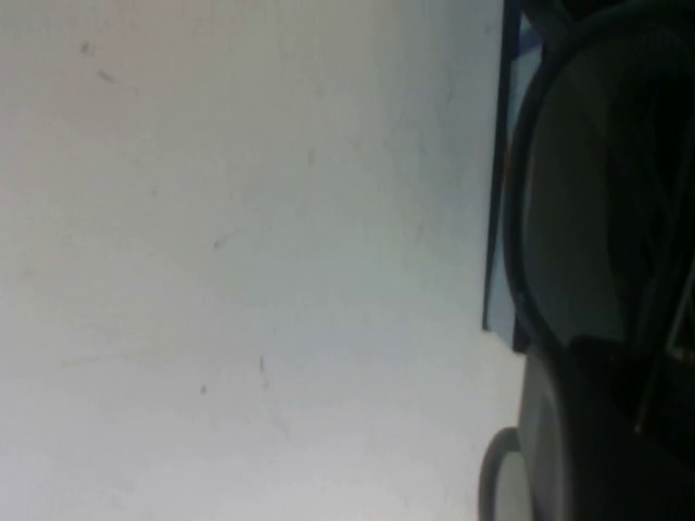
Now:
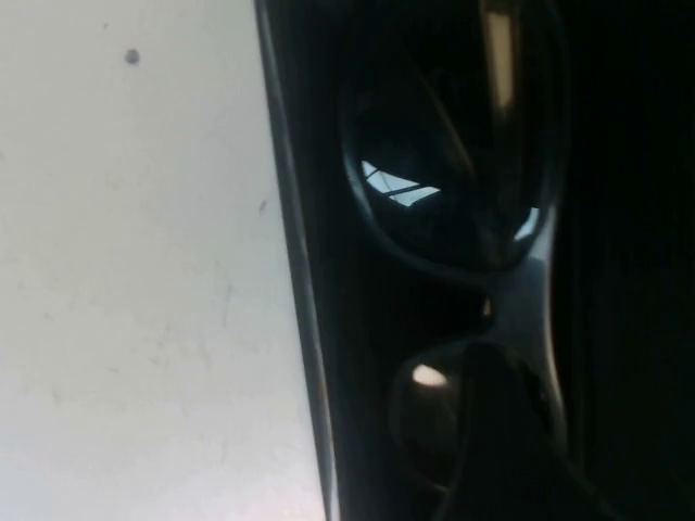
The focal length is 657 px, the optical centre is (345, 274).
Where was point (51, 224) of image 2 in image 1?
[336, 17]
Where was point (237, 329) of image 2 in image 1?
[445, 123]
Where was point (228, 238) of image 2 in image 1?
[455, 48]
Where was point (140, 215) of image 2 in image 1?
[397, 20]
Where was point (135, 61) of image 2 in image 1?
out of view
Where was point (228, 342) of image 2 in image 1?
[437, 132]
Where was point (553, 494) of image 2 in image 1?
on the gripper
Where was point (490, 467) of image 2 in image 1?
on the gripper
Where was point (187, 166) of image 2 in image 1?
out of view
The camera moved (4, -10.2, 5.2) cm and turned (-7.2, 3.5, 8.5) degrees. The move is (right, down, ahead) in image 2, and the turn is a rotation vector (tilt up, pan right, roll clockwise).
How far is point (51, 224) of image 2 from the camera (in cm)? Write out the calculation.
In image 1: (336, 17)
Lens distortion: small
Without the rotation = (336, 17) rotated by (7.2, -3.5, -8.5) degrees = (247, -77)
Parallax in y = -77 - 224 = -301 px
Pixels from centre = -77 - 274 = -351 px
Depth = (focal length * move down - pixels from centre * move ahead) / parallax = (657 * (-10.2) - (-351) * 5.2) / (-301) = (-6701.4 - (-1825.2)) / (-301) = -4876.2 / (-301) = 16.2 cm
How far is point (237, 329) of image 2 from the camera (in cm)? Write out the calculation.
In image 1: (445, 123)
Lens distortion: small
Without the rotation = (445, 123) rotated by (7.2, -3.5, -8.5) degrees = (377, 24)
Parallax in y = 24 - 329 = -305 px
Pixels from centre = 24 - 274 = -250 px
Depth = (focal length * move down - pixels from centre * move ahead) / parallax = (657 * (-10.2) - (-250) * 5.2) / (-305) = (-6701.4 - (-1300)) / (-305) = -5401.4 / (-305) = 17.7 cm
